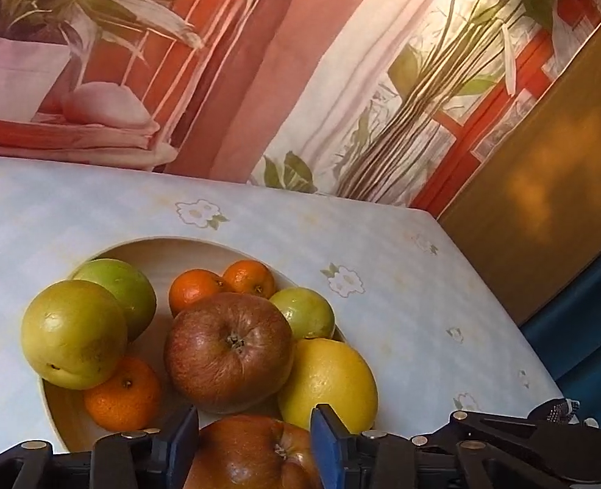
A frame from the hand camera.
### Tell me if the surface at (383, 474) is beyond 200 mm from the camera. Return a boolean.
False

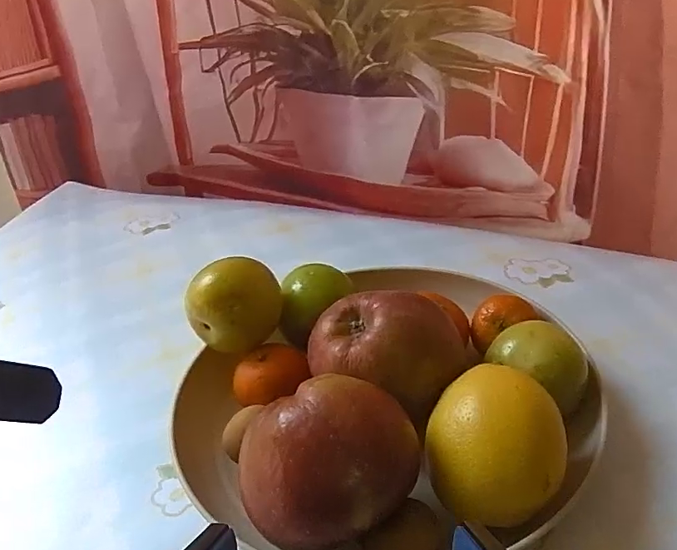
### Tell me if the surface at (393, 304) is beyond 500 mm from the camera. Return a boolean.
False

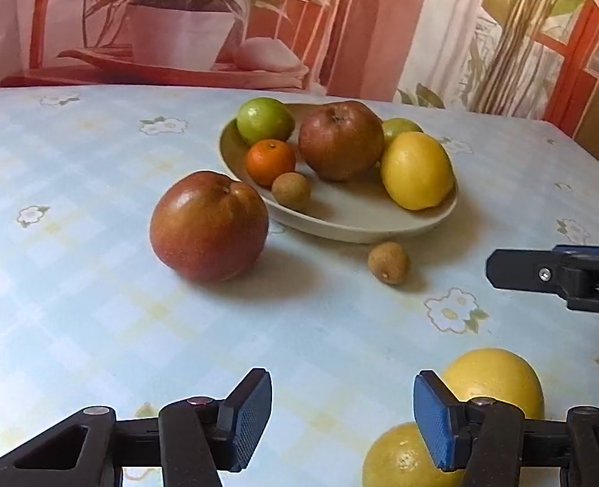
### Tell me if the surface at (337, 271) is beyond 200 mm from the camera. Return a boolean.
True

